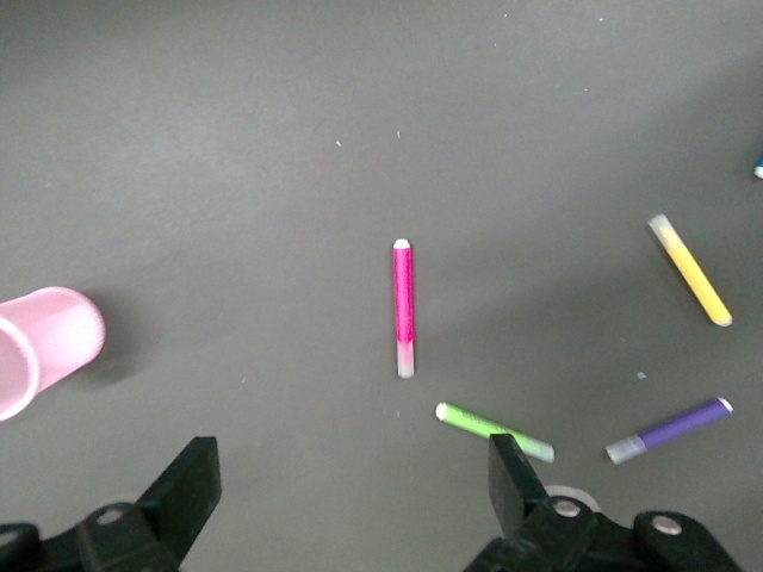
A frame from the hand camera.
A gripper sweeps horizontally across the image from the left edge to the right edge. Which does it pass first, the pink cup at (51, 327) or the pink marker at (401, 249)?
the pink cup
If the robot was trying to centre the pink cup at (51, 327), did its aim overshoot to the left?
no
